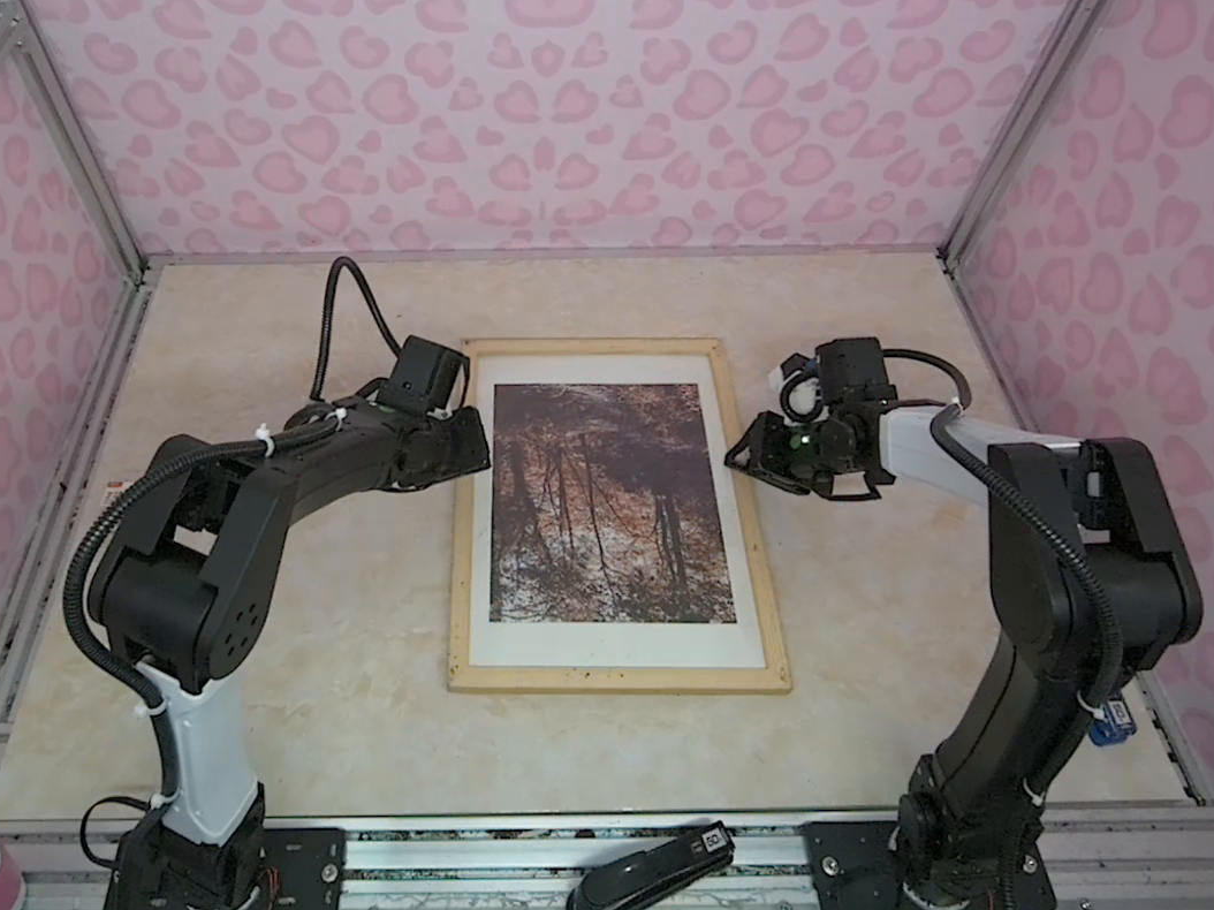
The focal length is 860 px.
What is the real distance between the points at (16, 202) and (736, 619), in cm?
92.9
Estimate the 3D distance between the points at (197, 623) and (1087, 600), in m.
0.509
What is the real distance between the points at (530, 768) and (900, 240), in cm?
89.7
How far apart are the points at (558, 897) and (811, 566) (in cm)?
42.0
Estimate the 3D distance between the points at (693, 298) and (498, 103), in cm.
37.7
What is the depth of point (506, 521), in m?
0.952
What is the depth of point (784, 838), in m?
0.773
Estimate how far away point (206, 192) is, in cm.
117.5
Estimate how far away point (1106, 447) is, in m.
0.542
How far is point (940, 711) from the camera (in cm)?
84.0
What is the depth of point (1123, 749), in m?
0.814
